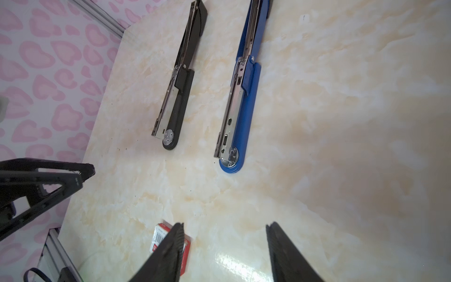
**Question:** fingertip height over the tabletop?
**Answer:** Approximately 10.4 cm.

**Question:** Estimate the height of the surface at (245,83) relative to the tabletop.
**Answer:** Approximately 2.2 cm.

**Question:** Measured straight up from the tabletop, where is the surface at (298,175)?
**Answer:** Approximately 0.0 cm.

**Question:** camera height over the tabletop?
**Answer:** Approximately 19.2 cm.

